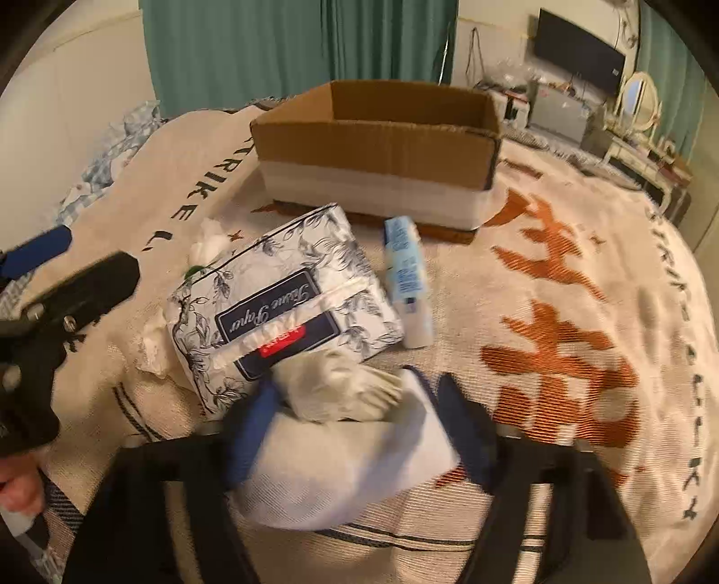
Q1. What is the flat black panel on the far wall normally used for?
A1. It looks like a television, which is normally used for watching programmes and films.

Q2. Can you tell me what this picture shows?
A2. It shows a gripper over a patterned beige blanket, with a leaf-print tissue pack, a blue and white item and an open cardboard box in front of it.

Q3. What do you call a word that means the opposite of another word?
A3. It is called an antonym.

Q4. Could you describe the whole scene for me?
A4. A beige woven blanket with large orange characters and dark lettering covers the surface, and an open brown and white box sits on it near a tissue pack with a leaf pattern. Dark gripper parts are in the foreground, with pale crumpled and white material between them. Behind are green curtains, a wall-mounted screen and a cluttered area with a mirror.

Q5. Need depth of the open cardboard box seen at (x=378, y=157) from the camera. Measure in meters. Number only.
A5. 0.190

